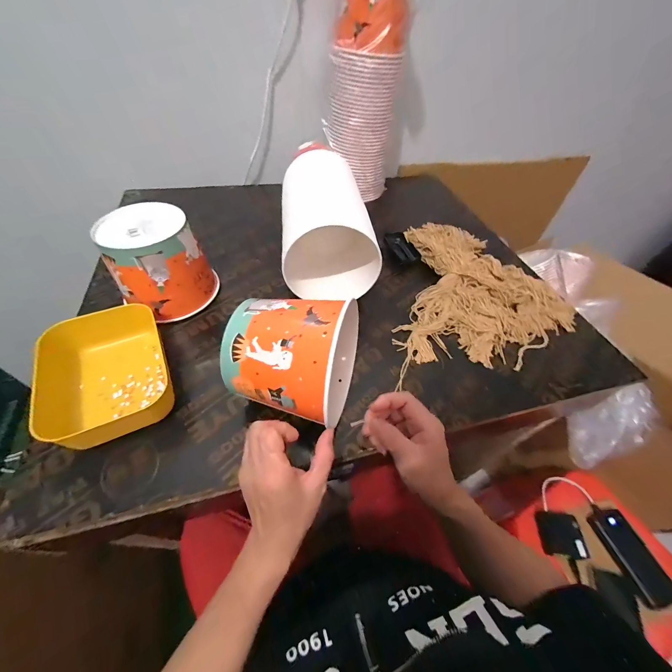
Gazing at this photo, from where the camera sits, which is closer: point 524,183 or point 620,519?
point 620,519

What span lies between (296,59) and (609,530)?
128.2 centimetres

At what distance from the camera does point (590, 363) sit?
501 mm

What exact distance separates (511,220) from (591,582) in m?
1.471

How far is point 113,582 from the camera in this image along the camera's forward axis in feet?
1.882

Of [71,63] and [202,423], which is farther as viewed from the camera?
[71,63]

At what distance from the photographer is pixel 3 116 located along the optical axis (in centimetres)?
64.8

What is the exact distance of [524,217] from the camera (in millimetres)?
1410

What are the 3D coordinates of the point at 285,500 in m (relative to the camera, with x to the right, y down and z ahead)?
(-0.047, 0.152, 0.268)

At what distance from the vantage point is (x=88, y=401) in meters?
0.401

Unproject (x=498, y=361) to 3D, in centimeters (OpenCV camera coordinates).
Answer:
(27.5, 4.4, 49.1)

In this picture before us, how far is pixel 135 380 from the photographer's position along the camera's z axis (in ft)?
1.401

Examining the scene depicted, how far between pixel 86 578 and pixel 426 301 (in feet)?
2.672

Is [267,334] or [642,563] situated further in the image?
[642,563]

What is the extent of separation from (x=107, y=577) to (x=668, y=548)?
3.903ft

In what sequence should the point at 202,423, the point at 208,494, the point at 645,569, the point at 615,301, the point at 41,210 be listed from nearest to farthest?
the point at 208,494
the point at 202,423
the point at 645,569
the point at 41,210
the point at 615,301

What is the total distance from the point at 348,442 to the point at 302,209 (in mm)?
436

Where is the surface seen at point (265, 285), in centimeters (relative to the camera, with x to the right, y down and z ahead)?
(-14.0, -10.0, 57.8)

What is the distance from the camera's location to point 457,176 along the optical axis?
1516 mm

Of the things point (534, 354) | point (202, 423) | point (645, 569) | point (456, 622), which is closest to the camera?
point (456, 622)

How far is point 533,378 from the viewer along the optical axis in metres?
0.480

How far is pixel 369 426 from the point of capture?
1.042 feet

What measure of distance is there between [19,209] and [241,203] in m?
0.505
